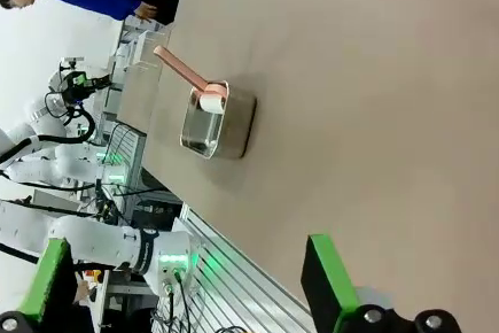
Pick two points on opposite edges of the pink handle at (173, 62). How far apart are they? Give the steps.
Physical span: about 10.8 cm
Endpoints: (155, 47), (205, 88)
Span in the image = sqrt((205 - 155)^2 + (88 - 47)^2) = 65 px
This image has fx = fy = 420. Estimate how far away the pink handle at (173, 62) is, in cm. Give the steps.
Depth = focal length * physical span / span in the image = 420 * 10.8 / 65 = 69.8 cm
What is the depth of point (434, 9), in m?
0.350
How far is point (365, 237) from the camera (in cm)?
38.7
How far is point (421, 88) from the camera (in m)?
0.355
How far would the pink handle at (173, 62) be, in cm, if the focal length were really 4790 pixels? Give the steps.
Depth = focal length * physical span / span in the image = 4790 * 10.8 / 65 = 795.9 cm
